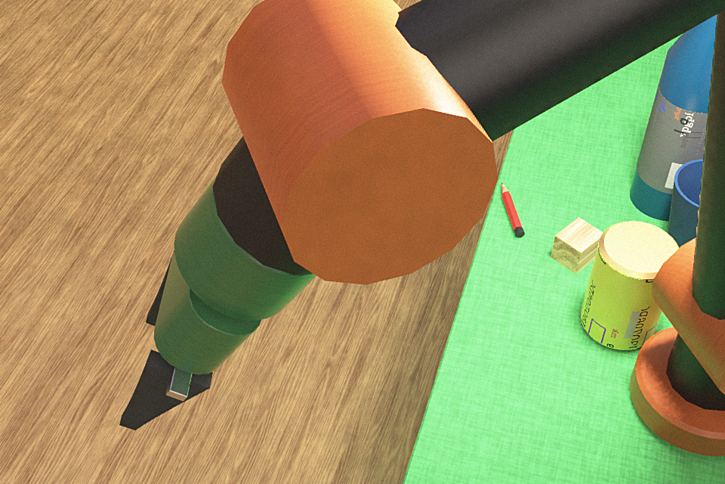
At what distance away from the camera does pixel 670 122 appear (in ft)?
3.267

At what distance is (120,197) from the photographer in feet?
7.067

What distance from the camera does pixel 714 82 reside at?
63.0 cm

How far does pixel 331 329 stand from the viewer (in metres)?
1.897

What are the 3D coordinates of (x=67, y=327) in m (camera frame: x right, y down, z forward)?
(-0.571, 0.166, 1.895)

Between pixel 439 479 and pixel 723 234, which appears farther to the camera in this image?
pixel 439 479

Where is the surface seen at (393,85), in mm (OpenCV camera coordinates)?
(13, -63, 394)

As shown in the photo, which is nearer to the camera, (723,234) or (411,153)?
(411,153)

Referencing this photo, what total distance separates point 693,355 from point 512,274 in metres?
0.234

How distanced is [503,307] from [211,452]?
2.862 feet

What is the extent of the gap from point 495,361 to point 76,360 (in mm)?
1123

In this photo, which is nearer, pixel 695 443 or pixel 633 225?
pixel 695 443

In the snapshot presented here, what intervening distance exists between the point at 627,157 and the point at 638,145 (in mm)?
28

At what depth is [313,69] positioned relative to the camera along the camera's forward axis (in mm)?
409

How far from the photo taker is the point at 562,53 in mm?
444

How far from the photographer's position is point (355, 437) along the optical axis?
67.93 inches

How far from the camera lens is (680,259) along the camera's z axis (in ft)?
2.698

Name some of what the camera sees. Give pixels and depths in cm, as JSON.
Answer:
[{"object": "pencil", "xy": [512, 212], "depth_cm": 107.3}, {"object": "can", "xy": [625, 285], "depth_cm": 88.7}]
